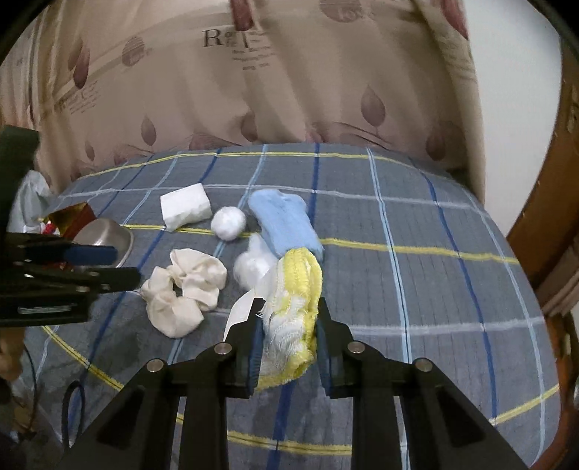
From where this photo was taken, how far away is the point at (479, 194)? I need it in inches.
14.1
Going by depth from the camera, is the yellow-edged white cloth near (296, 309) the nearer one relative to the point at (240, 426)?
Yes
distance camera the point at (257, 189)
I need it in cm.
36.1
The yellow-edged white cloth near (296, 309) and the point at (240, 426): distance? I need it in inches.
4.7
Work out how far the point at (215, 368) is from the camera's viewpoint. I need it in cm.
6.3
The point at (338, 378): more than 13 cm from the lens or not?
No
